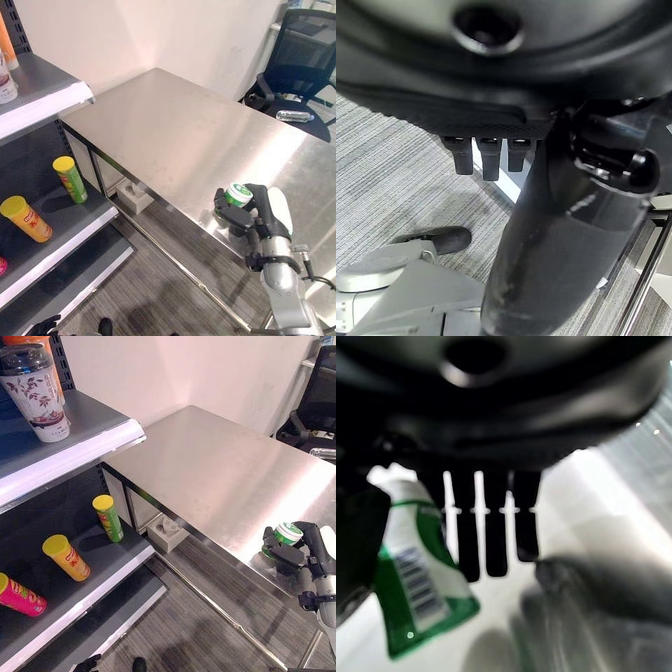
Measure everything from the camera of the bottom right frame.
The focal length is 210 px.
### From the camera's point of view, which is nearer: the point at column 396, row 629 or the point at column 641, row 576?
point at column 396, row 629

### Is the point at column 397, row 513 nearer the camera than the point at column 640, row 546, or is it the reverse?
point at column 397, row 513

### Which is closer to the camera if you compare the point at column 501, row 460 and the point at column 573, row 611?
point at column 501, row 460

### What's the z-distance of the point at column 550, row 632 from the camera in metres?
0.126

